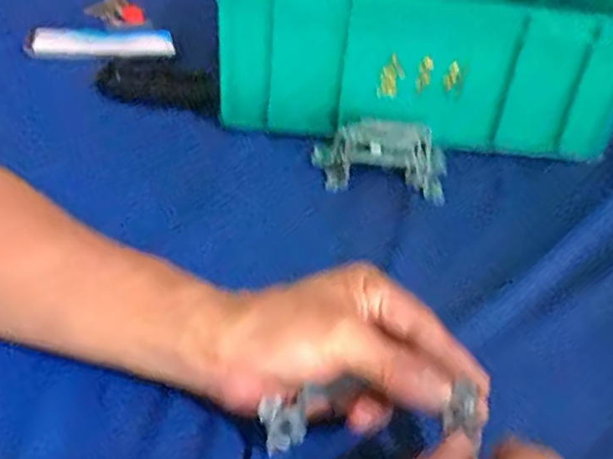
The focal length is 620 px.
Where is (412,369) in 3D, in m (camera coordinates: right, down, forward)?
(0.052, 0.068, 0.297)

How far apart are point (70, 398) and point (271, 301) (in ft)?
0.418

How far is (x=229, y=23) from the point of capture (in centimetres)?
56.2

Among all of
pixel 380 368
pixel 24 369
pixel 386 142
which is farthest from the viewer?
pixel 386 142

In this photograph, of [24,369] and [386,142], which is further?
[386,142]

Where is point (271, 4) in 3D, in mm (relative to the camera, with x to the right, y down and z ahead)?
(-31, -200, 553)

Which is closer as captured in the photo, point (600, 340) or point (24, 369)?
point (24, 369)

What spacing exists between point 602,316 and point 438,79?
0.280 metres

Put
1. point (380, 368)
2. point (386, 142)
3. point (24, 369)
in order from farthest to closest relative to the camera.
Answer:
point (386, 142) → point (24, 369) → point (380, 368)

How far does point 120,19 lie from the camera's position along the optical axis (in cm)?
81.9

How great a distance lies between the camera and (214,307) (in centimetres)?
32.0

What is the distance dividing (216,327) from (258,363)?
28mm

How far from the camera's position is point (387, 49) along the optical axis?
1.952 ft

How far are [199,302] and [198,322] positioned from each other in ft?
0.036

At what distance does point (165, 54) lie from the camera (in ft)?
2.453

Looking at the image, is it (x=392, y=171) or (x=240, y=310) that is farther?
(x=392, y=171)

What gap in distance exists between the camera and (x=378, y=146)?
551mm

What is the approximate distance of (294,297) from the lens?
1.012 ft

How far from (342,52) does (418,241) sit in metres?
0.191

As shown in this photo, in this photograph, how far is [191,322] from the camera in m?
0.317

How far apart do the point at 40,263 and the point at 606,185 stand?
54.4cm

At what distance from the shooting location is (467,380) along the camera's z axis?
0.959ft

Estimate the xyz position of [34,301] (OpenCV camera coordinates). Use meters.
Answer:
(-0.146, 0.039, 0.344)
